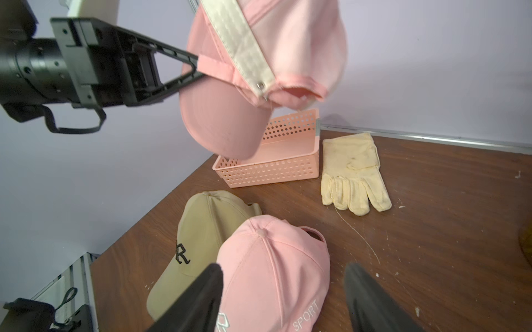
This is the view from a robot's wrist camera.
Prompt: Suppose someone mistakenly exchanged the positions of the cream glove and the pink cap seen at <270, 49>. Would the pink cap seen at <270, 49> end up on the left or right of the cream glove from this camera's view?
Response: Right.

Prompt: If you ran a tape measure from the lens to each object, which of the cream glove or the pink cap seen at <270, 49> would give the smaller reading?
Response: The pink cap.

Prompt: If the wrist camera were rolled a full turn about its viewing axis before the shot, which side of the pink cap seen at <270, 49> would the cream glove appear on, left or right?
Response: Right.

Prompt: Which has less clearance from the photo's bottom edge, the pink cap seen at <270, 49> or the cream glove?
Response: The cream glove.

